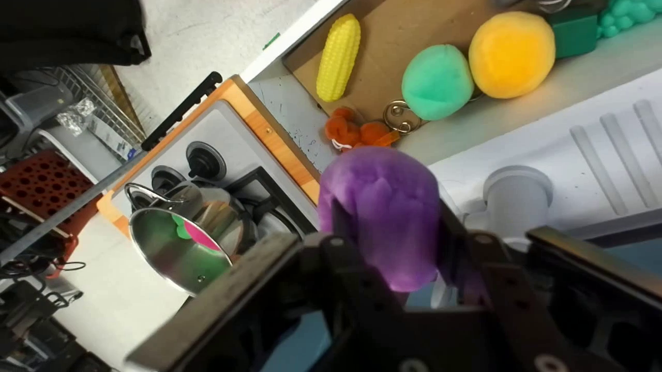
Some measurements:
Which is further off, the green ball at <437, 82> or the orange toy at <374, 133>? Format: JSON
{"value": "orange toy"}
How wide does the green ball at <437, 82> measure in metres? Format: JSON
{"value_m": 0.067}
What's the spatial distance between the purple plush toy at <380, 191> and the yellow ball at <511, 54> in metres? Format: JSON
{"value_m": 0.234}
